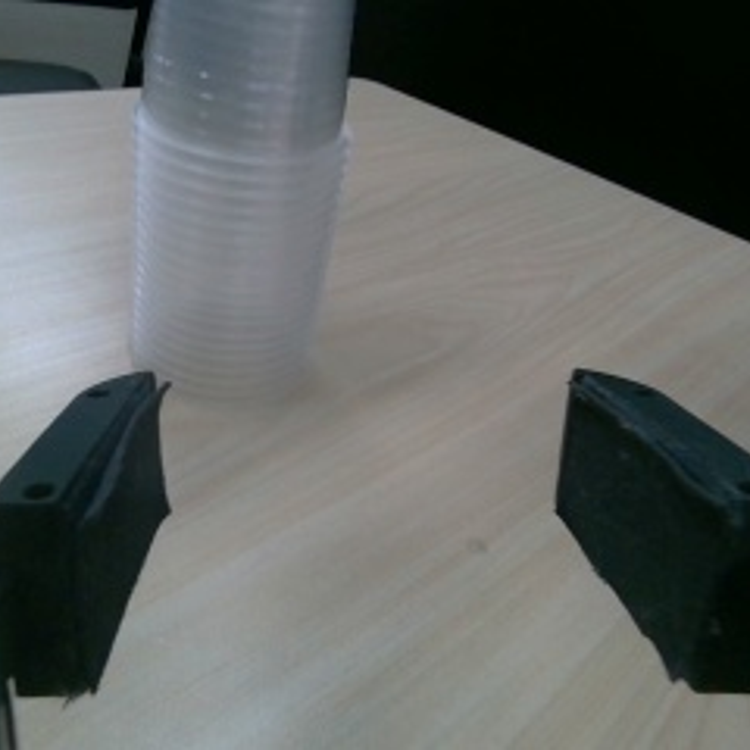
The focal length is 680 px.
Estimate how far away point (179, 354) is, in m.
0.237
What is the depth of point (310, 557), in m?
0.200
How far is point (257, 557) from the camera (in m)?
0.198
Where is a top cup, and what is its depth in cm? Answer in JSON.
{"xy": [245, 92], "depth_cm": 18.7}
